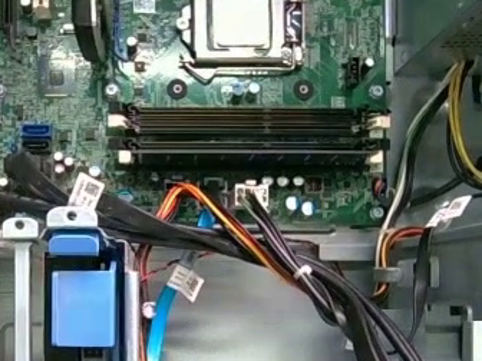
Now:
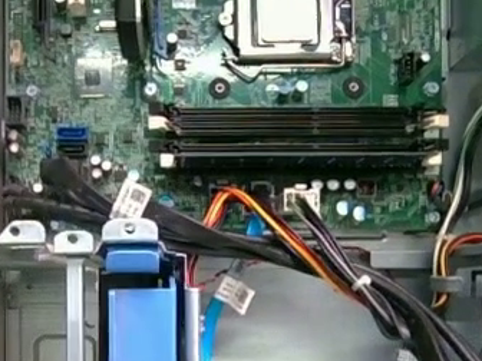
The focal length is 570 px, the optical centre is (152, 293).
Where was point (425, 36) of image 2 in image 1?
[370, 42]
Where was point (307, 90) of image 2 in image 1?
[260, 92]
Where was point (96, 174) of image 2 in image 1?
[59, 169]
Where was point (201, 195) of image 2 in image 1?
[159, 190]
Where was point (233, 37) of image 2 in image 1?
[189, 41]
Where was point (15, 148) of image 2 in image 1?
out of view
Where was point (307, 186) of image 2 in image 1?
[257, 182]
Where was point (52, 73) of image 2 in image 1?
[18, 73]
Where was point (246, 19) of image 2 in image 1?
[202, 24]
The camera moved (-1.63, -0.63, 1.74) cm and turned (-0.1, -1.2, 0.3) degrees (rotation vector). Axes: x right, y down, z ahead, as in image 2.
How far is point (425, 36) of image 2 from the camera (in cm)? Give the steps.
Same point in image 1: (370, 42)
Lens distortion: small
With the camera's turn undone = (370, 42) rotated by (0.1, 1.2, -0.3) degrees = (383, 38)
Shift in x = 383 − 425 = -42 px
Pixels from centre = 383 − 152 = 231 px
Depth = (focal length × move right − pixels from centre × move ahead) / shift = (570 × (-1.63) − 231 × 1.74) / (-42) = (-929.1 − 401.94) / (-42) = -1331.04 / (-42) = 31.7 cm
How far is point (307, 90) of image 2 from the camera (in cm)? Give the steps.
Same point in image 1: (260, 92)
Lens distortion: small
With the camera's turn undone = (260, 92) rotated by (0.1, 1.2, -0.3) degrees = (271, 89)
Shift in x = 271 − 307 = -36 px
Pixels from centre = 271 − 152 = 119 px
Depth = (focal length × move right − pixels from centre × move ahead) / shift = (570 × (-1.63) − 119 × 1.74) / (-36) = (-929.1 − 207.06) / (-36) = -1136.16 / (-36) = 31.6 cm
